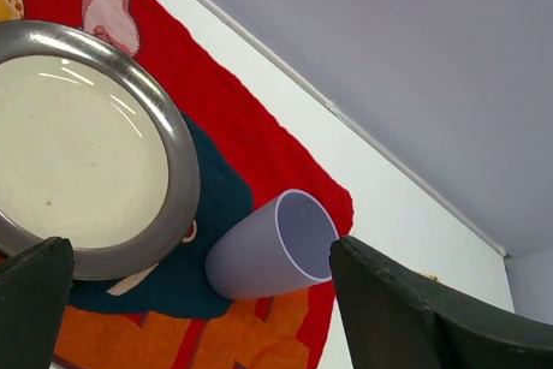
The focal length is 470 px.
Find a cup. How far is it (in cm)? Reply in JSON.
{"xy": [271, 249], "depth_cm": 35.7}
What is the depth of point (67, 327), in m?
0.325
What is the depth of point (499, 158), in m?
0.771
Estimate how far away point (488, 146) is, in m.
0.757
